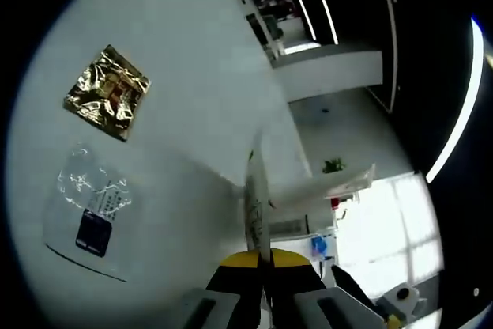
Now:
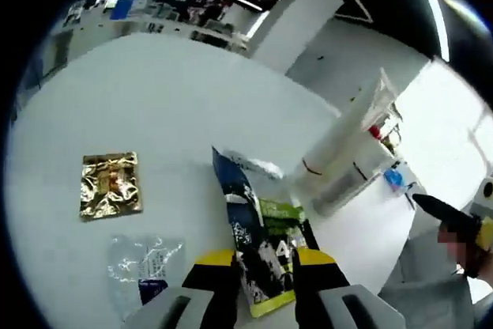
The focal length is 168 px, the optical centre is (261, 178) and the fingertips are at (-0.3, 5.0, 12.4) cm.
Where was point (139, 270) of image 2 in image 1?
[90, 198]
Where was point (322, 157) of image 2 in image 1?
[285, 197]
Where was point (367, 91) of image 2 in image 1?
[349, 171]
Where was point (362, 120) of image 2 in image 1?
[330, 189]
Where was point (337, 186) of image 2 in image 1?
[282, 225]
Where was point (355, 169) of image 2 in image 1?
[305, 221]
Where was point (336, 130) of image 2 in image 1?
[305, 185]
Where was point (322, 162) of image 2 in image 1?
[283, 200]
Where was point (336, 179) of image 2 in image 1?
[285, 219]
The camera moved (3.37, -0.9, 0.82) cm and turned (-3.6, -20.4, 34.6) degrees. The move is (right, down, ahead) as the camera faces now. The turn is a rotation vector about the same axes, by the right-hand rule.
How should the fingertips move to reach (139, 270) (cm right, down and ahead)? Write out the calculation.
In image 1: (90, 198)
Lens distortion: too large to triangulate
Depth ≈ 7.9 cm
Right of the camera ≈ -8.5 cm
Down from the camera ≈ 6.4 cm
From the fingertips = (right, down, depth) - fingertips = (-8.5, 6.4, 7.9) - (-0.3, 5.0, 12.4) = (-8.2, 1.4, -4.5) cm
Would the fingertips close on that exact spot? no
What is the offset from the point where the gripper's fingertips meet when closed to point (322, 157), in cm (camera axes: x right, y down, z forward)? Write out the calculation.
In image 1: (285, 197)
Lens distortion: too large to triangulate
Depth ≈ 19.1 cm
Right of the camera ≈ 7.4 cm
Down from the camera ≈ -2.5 cm
From the fingertips = (right, down, depth) - fingertips = (7.4, -2.5, 19.1) - (-0.3, 5.0, 12.4) = (7.7, -7.5, 6.7) cm
Would the fingertips close on that exact spot? no
